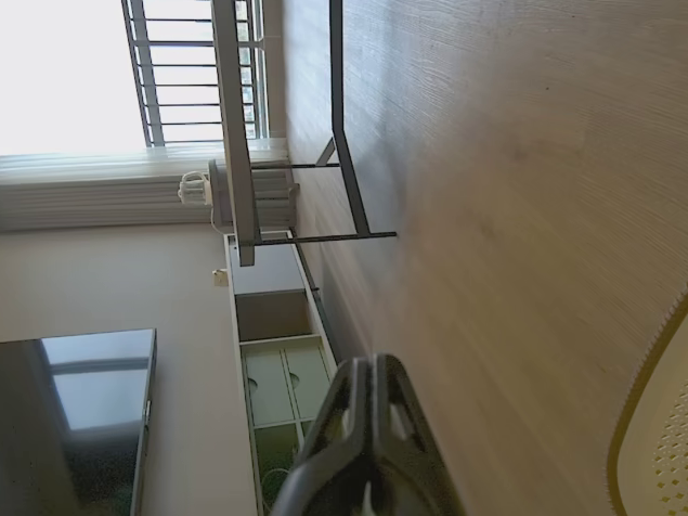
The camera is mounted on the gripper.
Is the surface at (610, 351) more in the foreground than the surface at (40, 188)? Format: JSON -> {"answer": true}
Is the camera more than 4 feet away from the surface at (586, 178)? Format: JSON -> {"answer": false}
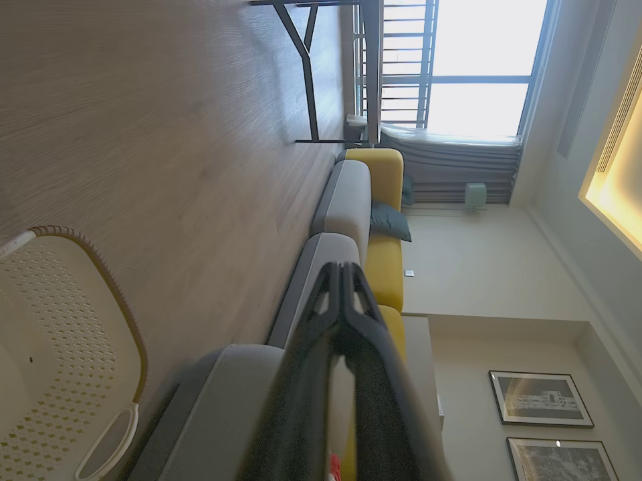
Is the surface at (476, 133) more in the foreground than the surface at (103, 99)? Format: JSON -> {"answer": false}
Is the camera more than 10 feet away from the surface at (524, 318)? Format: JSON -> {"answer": false}
